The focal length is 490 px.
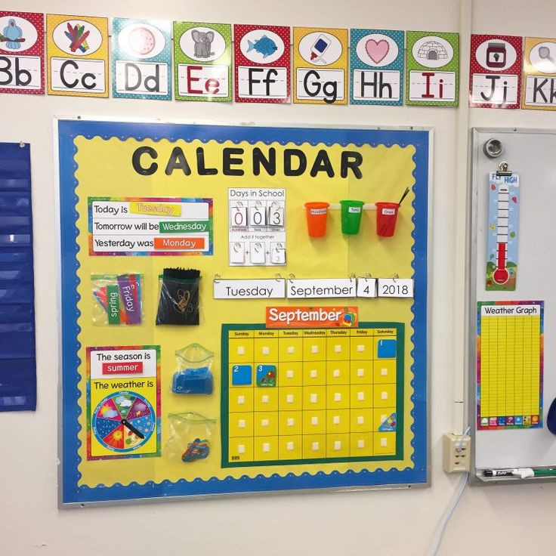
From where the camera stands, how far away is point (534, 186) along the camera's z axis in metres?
1.48

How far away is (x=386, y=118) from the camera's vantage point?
1459 millimetres

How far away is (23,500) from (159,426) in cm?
43

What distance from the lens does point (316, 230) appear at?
1.41m

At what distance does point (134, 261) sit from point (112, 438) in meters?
0.51

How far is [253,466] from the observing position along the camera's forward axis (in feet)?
4.75

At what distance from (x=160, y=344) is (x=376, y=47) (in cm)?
107

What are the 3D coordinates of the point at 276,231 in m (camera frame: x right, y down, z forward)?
(0.00, -0.14, 1.43)

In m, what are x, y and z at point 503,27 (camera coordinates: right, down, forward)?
(0.68, -0.75, 1.48)

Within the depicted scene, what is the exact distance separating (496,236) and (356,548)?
3.39 ft

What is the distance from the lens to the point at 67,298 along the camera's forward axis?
1.38 metres

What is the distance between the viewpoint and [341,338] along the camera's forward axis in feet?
4.80

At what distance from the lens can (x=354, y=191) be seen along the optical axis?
1447 millimetres

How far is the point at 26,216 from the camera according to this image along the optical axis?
1364 mm

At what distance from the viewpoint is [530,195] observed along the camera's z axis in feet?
4.86

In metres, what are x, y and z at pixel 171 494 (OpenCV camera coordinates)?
(-0.31, 0.63, 1.42)

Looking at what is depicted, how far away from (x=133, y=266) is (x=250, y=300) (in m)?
0.35

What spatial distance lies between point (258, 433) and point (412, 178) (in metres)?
0.88
